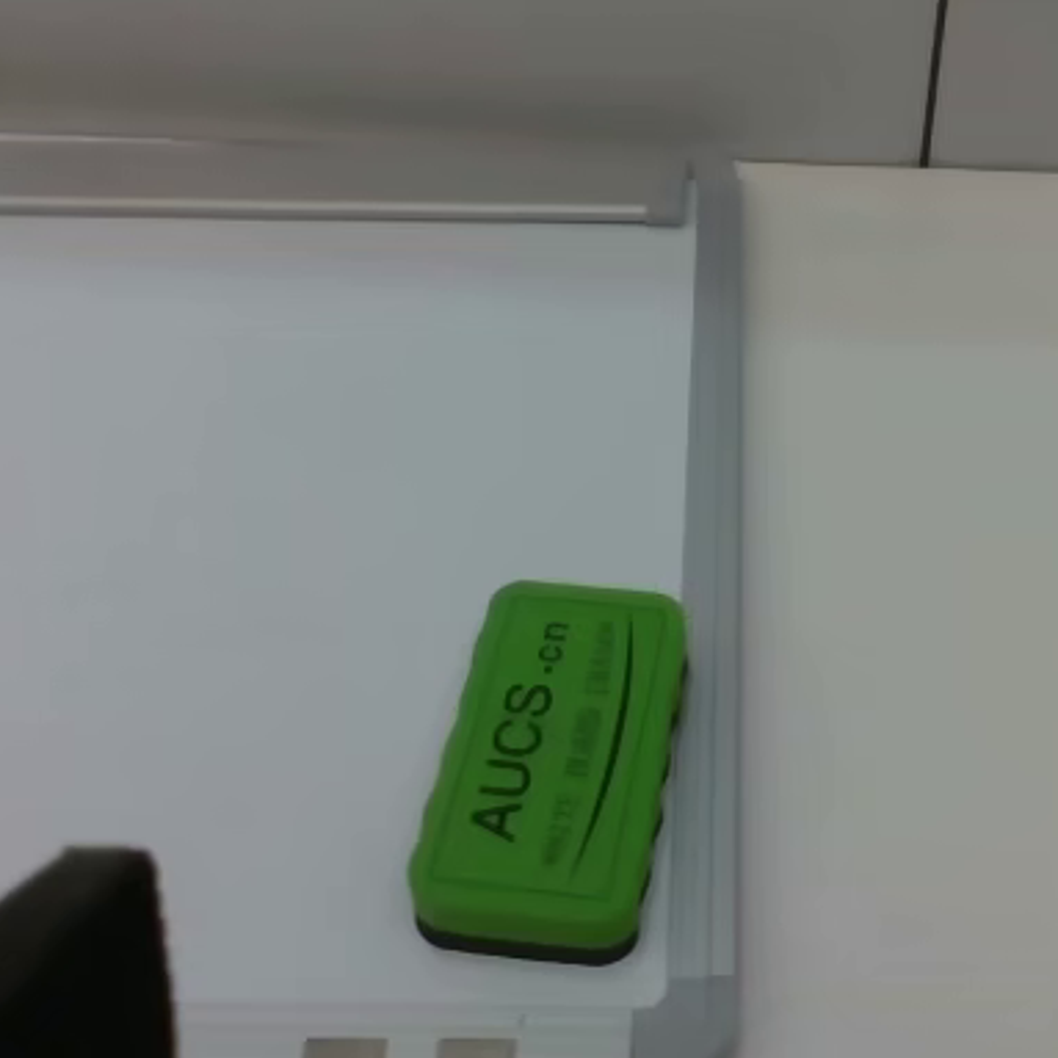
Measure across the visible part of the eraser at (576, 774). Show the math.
True span: about 5.8 cm
Opposite edges: (446, 751), (661, 790)
Span in the image = sqrt((661 - 446)^2 + (790 - 751)^2) = 219 px
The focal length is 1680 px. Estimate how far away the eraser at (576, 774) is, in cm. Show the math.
Depth = focal length * true span / span in the image = 1680 * 5.8 / 219 = 44.5 cm
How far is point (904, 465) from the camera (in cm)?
55.0
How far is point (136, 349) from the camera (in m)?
0.590
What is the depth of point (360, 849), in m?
0.449
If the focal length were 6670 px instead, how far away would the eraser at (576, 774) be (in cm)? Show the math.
Depth = focal length * true span / span in the image = 6670 * 5.8 / 219 = 176.6 cm
